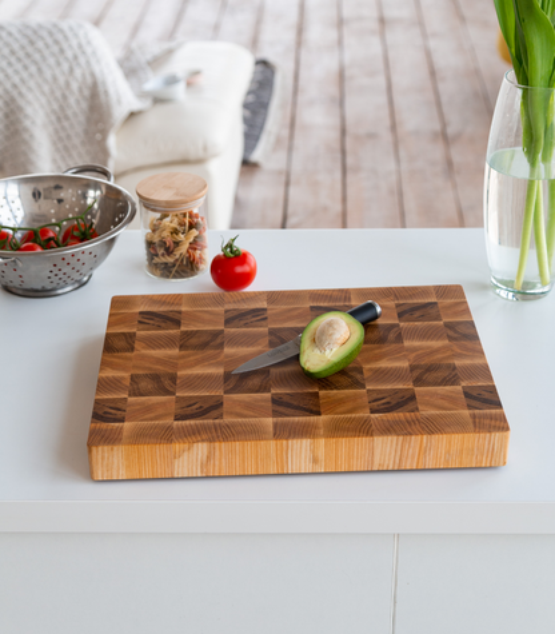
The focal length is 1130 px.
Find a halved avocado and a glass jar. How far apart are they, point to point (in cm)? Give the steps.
Halved avocado: pixel (330, 343), depth: about 126.6 cm
Glass jar: pixel (174, 224), depth: about 148.8 cm
Difference across the image: about 24.8 cm
Depth difference = 148.8 - 126.6 = 22.2 cm
Distance = sqrt(difference across the image^2 + depth difference^2) = sqrt(24.8^2 + 22.2^2) = 33.3 cm
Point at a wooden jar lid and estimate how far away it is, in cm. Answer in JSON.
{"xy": [171, 190], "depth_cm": 148.9}
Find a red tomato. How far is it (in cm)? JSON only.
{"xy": [234, 267], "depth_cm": 148.4}
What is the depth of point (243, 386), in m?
1.268
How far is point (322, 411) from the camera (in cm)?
123.2
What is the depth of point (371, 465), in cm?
122.1
